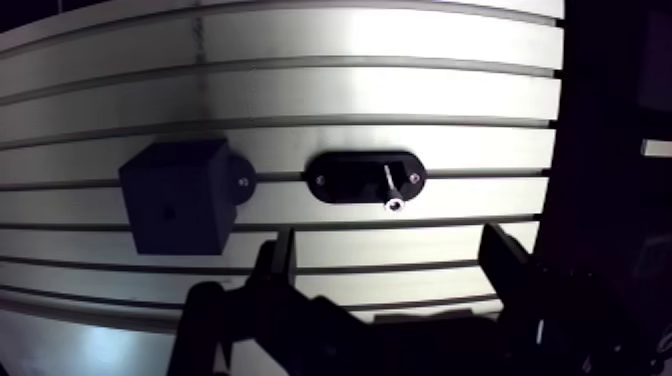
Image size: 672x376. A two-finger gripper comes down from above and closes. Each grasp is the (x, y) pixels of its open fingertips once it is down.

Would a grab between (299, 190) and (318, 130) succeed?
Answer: No

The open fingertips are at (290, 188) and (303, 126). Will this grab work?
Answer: No

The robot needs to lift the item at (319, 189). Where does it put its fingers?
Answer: [[350, 205], [421, 203]]

